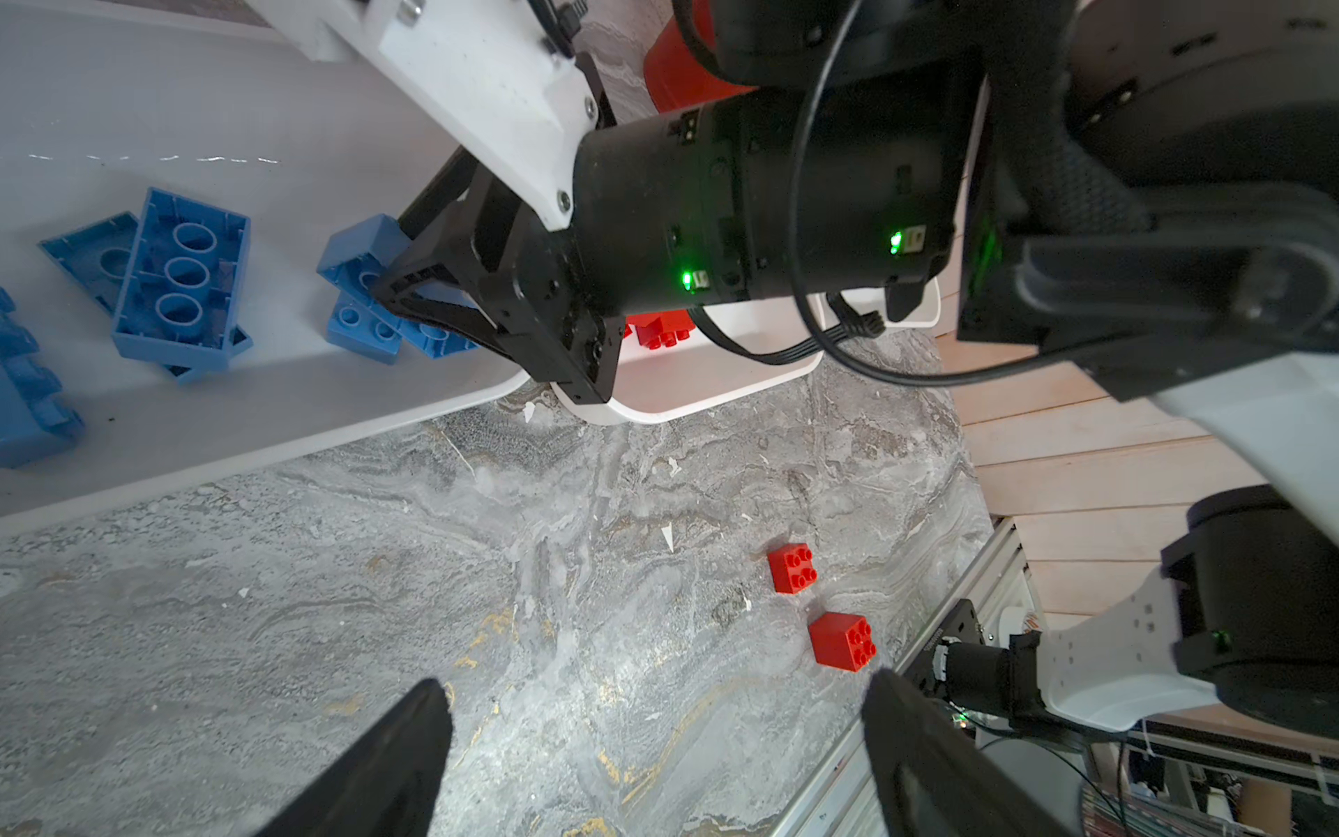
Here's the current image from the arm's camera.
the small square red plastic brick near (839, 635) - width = 0.047 m.
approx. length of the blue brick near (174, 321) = 0.067 m.
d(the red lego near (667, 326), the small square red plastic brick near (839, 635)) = 0.271 m.
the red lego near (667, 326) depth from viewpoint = 0.333 m.
